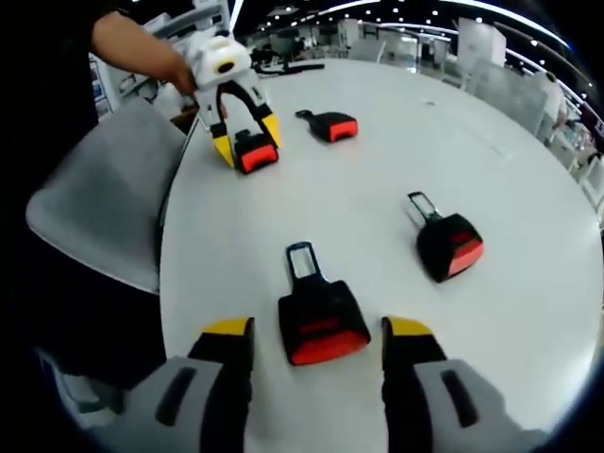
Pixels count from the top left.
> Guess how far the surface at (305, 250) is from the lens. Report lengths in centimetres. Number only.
16.4
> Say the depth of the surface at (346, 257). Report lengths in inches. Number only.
6.1
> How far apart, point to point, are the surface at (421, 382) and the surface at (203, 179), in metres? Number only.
0.307
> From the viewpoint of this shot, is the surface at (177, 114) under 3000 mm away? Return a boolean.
true
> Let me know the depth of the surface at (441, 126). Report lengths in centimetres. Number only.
28.5
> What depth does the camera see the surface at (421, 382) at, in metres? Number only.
0.040
